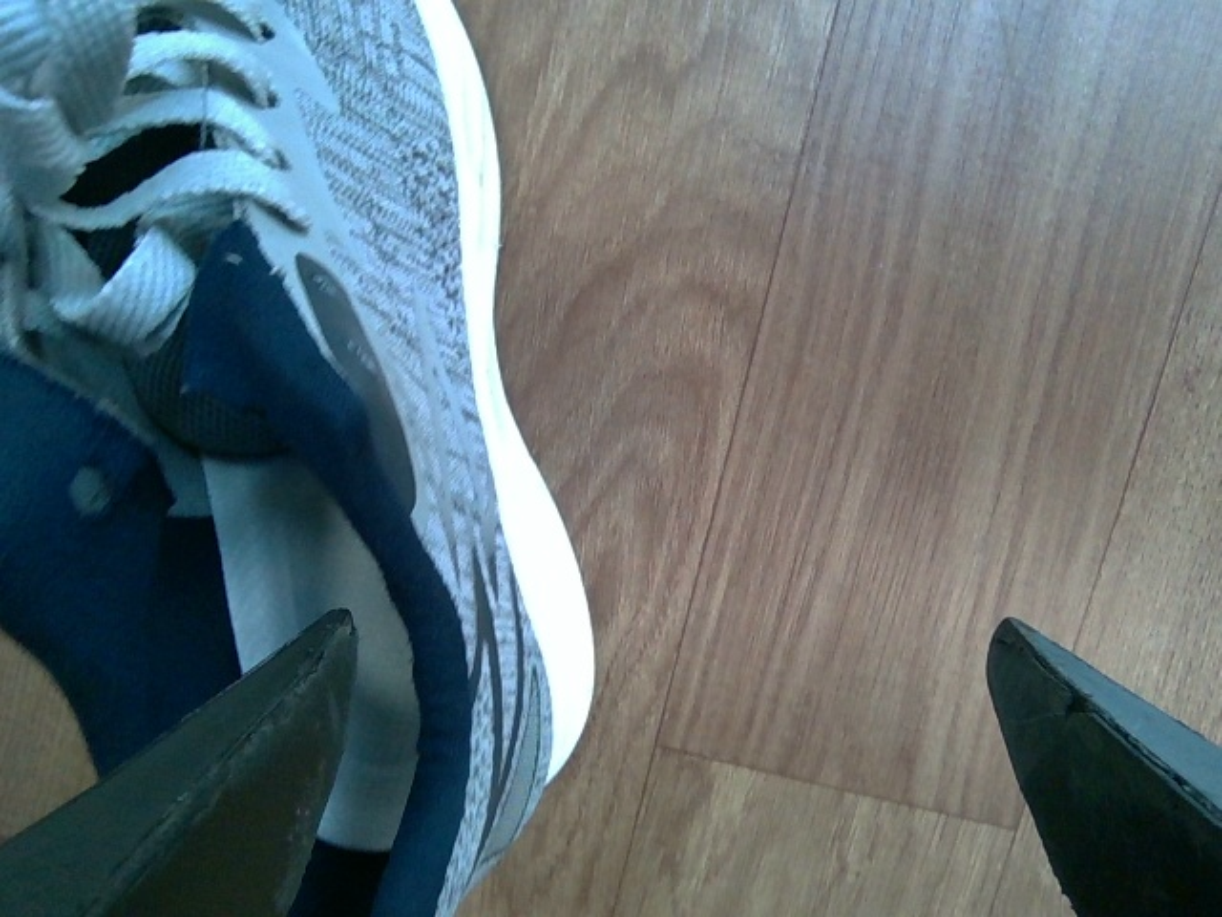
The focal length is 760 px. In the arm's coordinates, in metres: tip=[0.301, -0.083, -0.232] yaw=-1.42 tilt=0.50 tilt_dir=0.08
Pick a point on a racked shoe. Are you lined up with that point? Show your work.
Racked shoe: at (252, 190)
Going straight down, the gripper lands at: (624, 544)
Gap right in the image ≈ -0.054 m
Gap up in the image ≈ 0.057 m
Image right, in the arm's axes = (cos(yaw), sin(yaw)) = (cos(-1.42), sin(-1.42)) = (0.150, -0.989)
Image up, in the arm's axes = (-sin(yaw), cos(yaw)) = (0.989, 0.150)
Move = gap right × image right + gap up × image up = -0.054 × (0.150, -0.989) + 0.057 × (0.989, 0.150) = (0.048, 0.062) m
Target = tip + move = (0.301, -0.083) + (0.048, 0.062) = (0.349, -0.021) m
Length of the move = √(0.048² + 0.062²) = 0.078 m
Lined up (within 0.02 m)? 0.078 ≥ 0.02, so no
